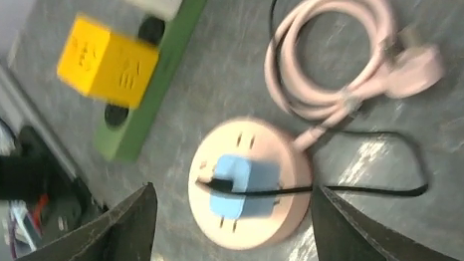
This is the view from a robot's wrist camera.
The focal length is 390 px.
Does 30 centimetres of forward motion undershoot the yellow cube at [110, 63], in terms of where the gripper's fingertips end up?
No
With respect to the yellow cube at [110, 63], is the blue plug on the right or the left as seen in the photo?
Right
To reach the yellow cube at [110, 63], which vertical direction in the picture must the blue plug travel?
Up
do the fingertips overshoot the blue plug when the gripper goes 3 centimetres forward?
No
